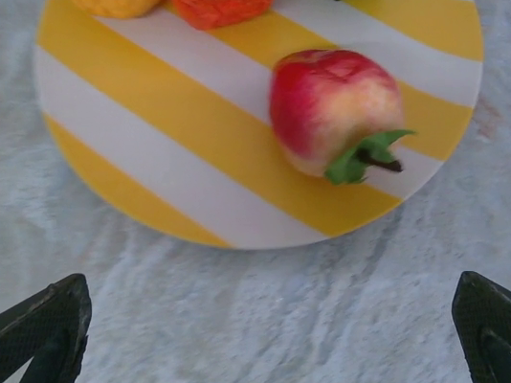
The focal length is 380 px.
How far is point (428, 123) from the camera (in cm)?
19.7
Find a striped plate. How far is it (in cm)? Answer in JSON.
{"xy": [146, 166], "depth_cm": 19.3}
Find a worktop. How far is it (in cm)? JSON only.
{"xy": [242, 309], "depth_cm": 17.7}
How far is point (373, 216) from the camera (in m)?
0.177
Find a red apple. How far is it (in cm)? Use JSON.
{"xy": [336, 113], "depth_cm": 15.1}
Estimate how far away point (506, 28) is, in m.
0.226
